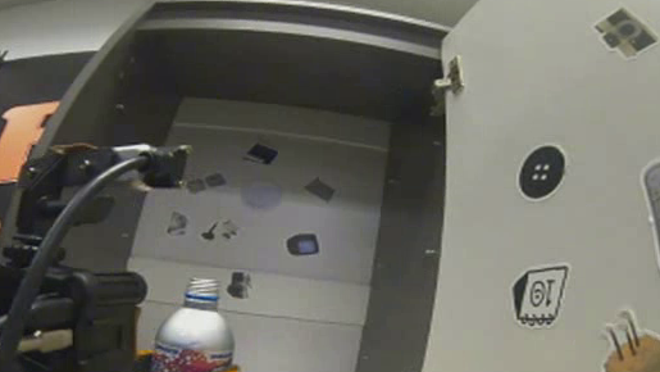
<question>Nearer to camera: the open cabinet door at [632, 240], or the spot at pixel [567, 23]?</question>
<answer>the open cabinet door at [632, 240]</answer>
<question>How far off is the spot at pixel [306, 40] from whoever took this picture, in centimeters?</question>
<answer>approx. 49.9 cm</answer>
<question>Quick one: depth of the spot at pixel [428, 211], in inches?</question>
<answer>approx. 17.6 in</answer>
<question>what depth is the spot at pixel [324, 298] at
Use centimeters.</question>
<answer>approx. 61.5 cm</answer>
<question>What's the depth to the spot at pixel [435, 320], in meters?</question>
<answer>approx. 0.324 m</answer>
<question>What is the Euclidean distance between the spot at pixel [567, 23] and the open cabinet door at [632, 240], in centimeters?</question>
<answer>approx. 17.0 cm</answer>
